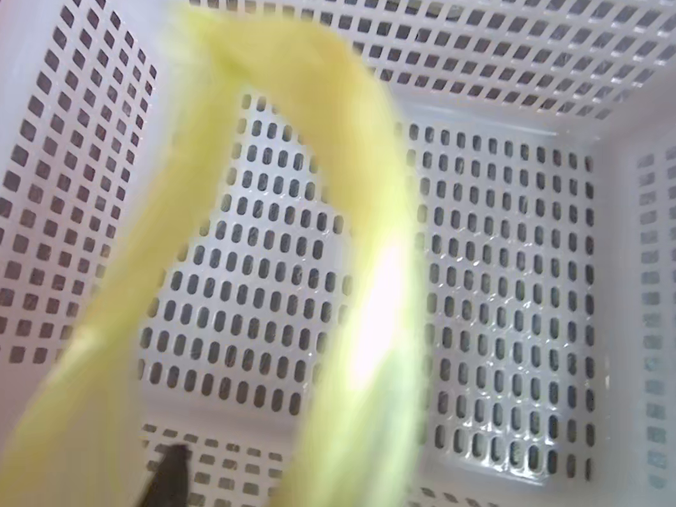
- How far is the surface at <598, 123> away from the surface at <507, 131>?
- About 4.8 cm.
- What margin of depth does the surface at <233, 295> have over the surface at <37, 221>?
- About 7.7 cm.
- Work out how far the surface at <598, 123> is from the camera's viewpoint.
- About 28.8 cm.
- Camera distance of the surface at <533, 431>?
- About 26.4 cm.
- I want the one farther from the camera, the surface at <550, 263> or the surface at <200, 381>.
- The surface at <550, 263>.
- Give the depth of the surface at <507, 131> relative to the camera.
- About 28.8 cm.
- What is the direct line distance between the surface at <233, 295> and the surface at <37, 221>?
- About 10.8 cm.
